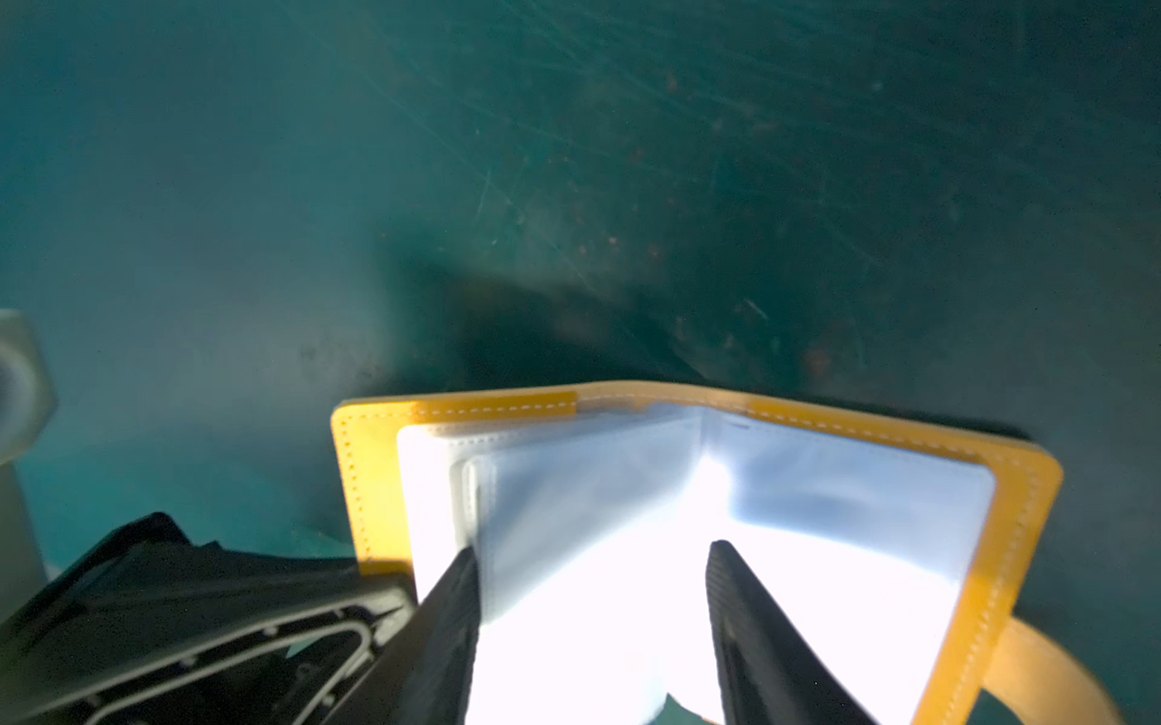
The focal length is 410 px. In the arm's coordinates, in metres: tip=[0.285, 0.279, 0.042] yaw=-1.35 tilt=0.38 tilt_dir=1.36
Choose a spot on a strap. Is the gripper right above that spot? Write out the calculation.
Strap: pixel (1037, 681)
Where the gripper would land: (583, 555)
Gap right in the image ≈ 0.104 m
Gap up in the image ≈ -0.026 m
Image right, in the arm's axes = (cos(yaw), sin(yaw)) = (cos(-1.35), sin(-1.35)) = (0.219, -0.976)
Image up, in the arm's axes = (-sin(yaw), cos(yaw)) = (0.976, 0.219)
Move = gap right × image right + gap up × image up = 0.104 × (0.219, -0.976) + (-0.026) × (0.976, 0.219) = (-0.003, -0.107) m
Goal = tip + move = (0.285, 0.279) + (-0.003, -0.107) = (0.282, 0.172) m
Length of the move = √((-0.003)² + (-0.107)²) = 0.107 m
Lined up (within 0.02 m)? 0.107 ≥ 0.02, so no
